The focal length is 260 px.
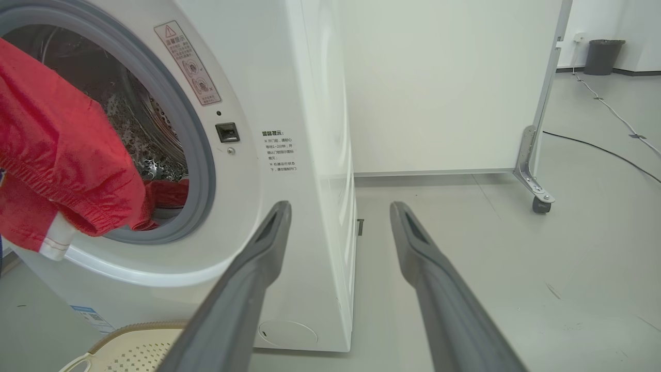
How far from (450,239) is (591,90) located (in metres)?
2.027

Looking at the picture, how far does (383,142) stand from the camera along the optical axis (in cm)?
87.9

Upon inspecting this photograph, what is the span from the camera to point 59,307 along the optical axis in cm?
65.6

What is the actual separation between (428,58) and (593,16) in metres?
2.641

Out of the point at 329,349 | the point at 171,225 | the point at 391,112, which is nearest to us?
the point at 171,225

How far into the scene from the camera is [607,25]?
2.050 metres

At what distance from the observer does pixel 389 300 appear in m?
0.577

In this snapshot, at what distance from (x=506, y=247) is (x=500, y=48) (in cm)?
54.0

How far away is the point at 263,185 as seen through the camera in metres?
0.281

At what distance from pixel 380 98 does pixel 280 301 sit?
2.131 ft

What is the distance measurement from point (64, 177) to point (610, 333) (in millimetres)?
851

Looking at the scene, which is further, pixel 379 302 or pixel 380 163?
pixel 380 163

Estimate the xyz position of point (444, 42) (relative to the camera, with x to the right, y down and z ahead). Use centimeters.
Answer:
(31.6, -39.2, 69.0)

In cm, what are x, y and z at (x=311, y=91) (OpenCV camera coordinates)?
(-1.8, -9.1, 24.7)

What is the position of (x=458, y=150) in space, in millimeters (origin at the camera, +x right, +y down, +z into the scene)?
(436, -118, 861)

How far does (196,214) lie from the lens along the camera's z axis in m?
0.334

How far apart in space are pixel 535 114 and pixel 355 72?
56.8 centimetres

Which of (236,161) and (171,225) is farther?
(171,225)

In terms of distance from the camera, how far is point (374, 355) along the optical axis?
48.1cm

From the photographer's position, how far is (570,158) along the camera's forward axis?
101.9 cm

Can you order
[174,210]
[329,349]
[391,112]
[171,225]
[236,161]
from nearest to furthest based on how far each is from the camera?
[236,161] < [171,225] < [174,210] < [329,349] < [391,112]

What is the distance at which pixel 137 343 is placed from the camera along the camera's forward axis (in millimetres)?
441

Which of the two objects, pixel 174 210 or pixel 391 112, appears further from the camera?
pixel 391 112
